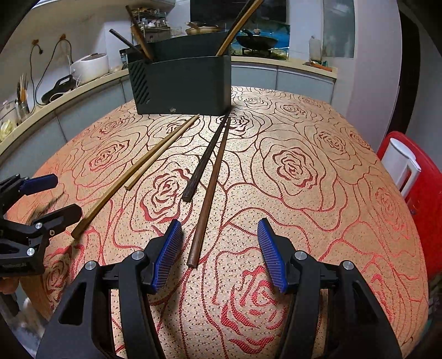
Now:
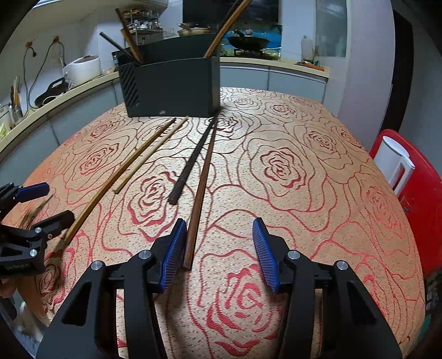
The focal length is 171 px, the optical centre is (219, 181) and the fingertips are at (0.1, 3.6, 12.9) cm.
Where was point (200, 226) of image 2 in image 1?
[214, 224]
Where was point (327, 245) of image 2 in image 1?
[338, 244]
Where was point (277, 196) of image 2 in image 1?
[290, 195]
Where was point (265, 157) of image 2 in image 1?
[277, 156]
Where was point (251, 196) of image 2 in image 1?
[265, 195]
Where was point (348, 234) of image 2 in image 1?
[358, 234]
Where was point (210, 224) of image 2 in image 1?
[225, 222]
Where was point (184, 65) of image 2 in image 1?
[195, 63]
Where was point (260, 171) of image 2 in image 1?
[273, 170]
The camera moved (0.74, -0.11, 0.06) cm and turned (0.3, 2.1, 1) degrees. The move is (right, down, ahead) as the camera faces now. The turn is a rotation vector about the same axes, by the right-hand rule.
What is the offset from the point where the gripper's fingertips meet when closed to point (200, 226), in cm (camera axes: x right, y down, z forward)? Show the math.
Match in image 1: (214, 224)
Lens distortion: small
With the camera's turn undone = (214, 224) rotated by (-0.3, -2.1, -1) degrees = (208, 225)
Parallax in x = 208 − 200 = 8 px, too small to triangulate
Estimated depth ≈ 13.1 cm
Right of the camera ≈ -1.5 cm
Down from the camera ≈ 3.6 cm
Offset = (right, down, depth) − fingertips = (-1.5, 3.6, 13.1) − (0.1, 3.6, 12.9) = (-1.6, 0.0, 0.2) cm
Would closing now pinch that exact spot? yes
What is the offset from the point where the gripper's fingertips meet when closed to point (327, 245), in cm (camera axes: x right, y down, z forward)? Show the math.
Match in image 1: (338, 244)
Lens distortion: too large to triangulate
Estimated depth ≈ 11.1 cm
Right of the camera ≈ 8.8 cm
Down from the camera ≈ 5.2 cm
Offset = (right, down, depth) − fingertips = (8.8, 5.2, 11.1) − (0.1, 3.6, 12.9) = (8.7, 1.6, -1.8) cm
Would closing now pinch that exact spot? no
